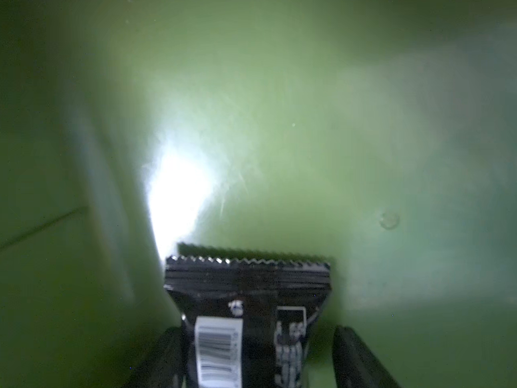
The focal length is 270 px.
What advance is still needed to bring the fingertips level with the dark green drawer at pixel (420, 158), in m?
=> 0.016 meters.
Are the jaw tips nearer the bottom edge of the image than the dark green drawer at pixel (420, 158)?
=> Yes.
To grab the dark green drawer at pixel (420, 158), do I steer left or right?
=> Right.
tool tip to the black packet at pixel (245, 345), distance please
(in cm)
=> 1.5 centimeters.
